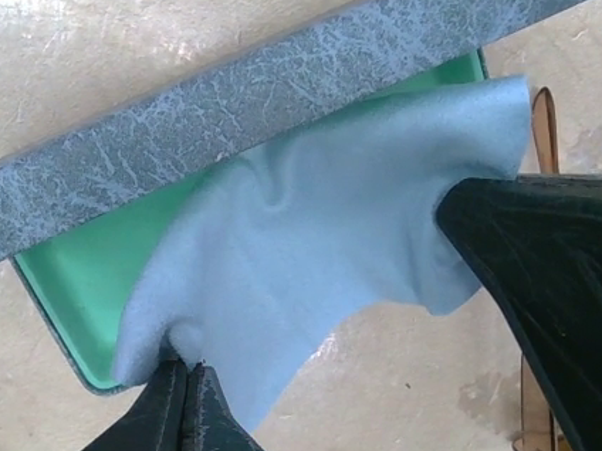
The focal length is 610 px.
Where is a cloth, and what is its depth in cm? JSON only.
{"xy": [301, 241], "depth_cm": 16.1}
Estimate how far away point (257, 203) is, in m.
0.156
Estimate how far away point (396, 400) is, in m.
0.245
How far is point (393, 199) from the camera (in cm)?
15.2
